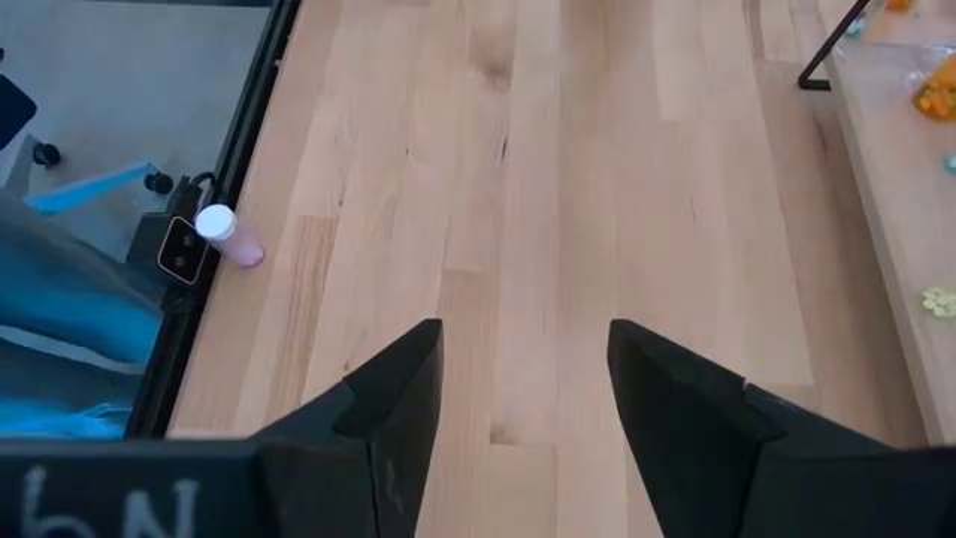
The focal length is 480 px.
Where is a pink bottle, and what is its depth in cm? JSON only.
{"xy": [220, 229], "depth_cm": 34.2}
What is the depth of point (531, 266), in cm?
39.2
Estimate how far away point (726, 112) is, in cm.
44.9
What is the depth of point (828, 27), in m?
0.489
